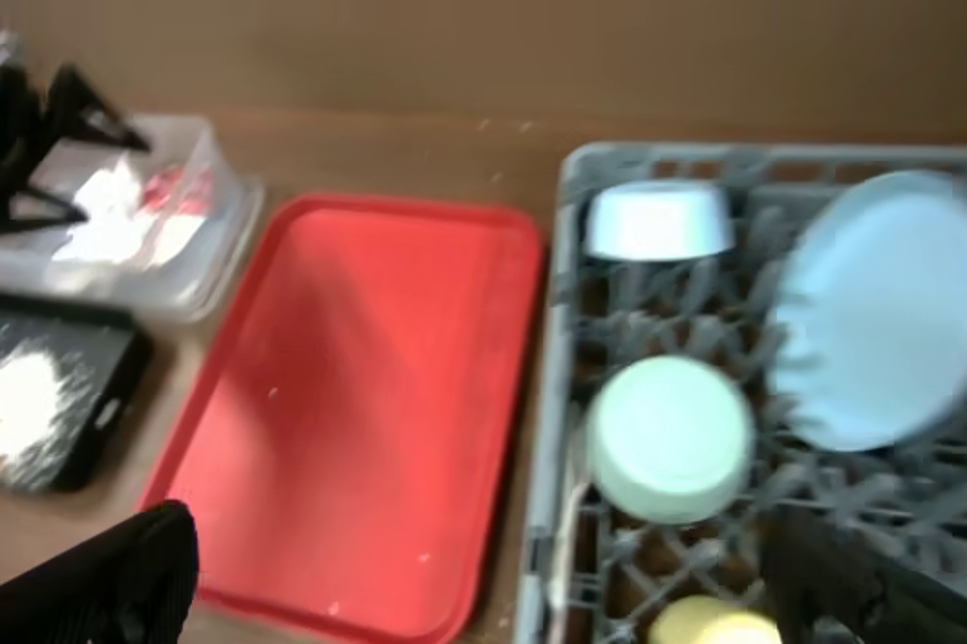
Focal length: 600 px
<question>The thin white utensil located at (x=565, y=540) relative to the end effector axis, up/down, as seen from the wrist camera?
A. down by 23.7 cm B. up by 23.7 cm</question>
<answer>A.</answer>
